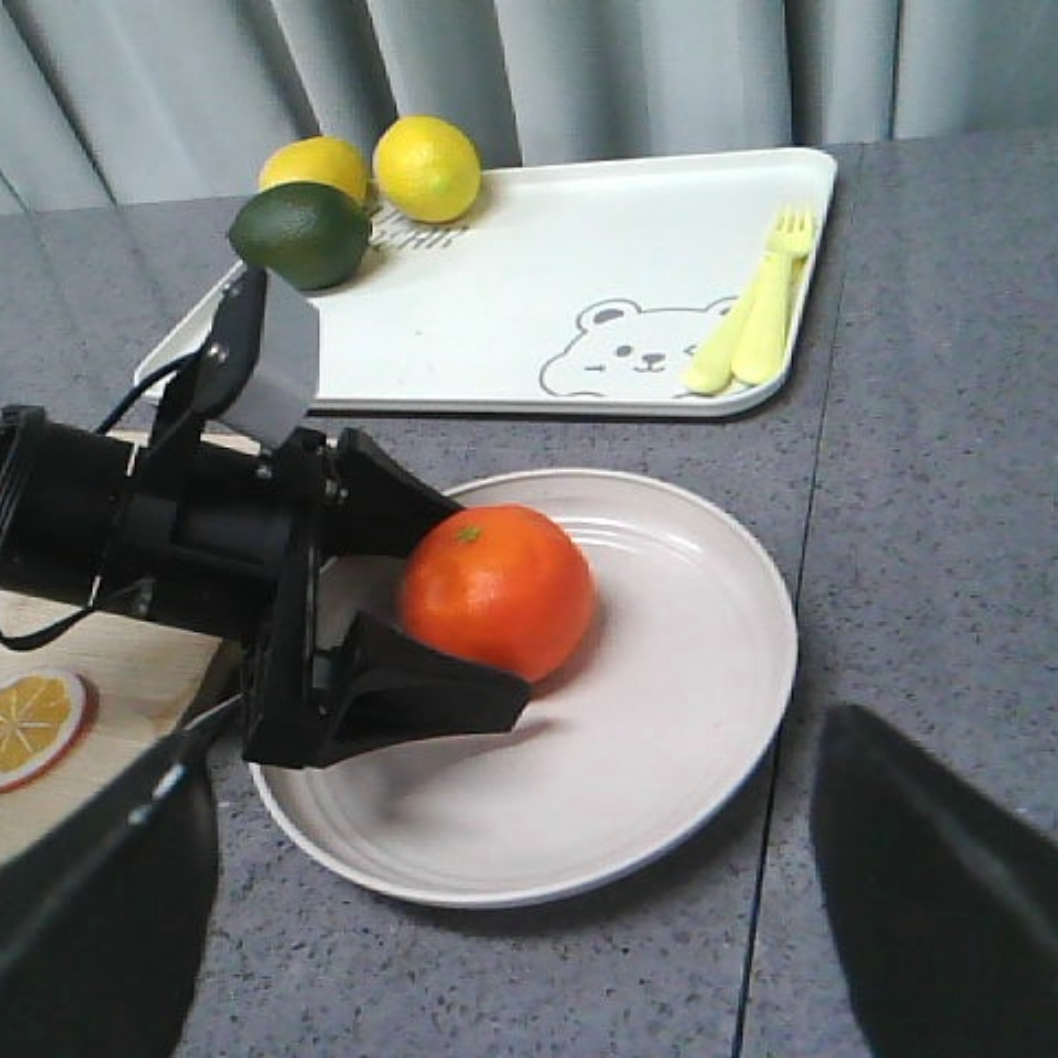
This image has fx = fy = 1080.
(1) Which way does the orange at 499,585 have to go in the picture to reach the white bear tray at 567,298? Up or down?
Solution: Up
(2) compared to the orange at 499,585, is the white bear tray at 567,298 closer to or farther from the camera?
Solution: Farther
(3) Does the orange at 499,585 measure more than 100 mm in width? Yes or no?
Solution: No
